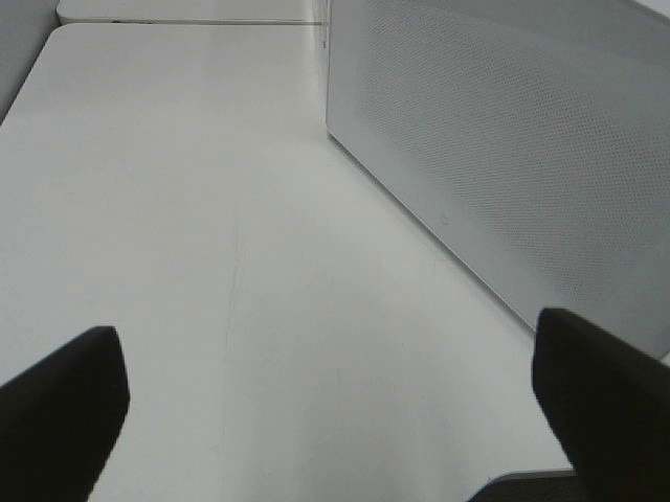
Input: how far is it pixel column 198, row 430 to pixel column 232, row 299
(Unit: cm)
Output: 10.3 cm
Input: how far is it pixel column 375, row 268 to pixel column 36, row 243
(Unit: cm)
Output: 29.1 cm
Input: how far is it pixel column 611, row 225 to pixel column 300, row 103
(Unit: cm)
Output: 37.6 cm
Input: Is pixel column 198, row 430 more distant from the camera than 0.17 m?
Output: yep
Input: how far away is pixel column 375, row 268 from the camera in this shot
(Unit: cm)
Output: 43.9 cm
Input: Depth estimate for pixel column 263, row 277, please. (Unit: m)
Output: 0.430 m
